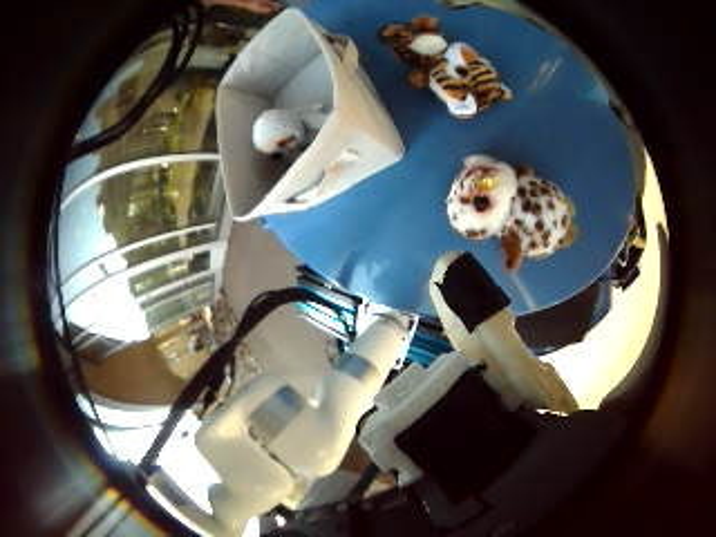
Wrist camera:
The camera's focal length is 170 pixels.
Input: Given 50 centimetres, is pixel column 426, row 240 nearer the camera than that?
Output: yes
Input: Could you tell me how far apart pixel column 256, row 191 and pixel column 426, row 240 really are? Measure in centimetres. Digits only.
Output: 28.8
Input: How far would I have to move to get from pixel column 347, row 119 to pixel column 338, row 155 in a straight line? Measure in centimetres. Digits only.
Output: 4.8
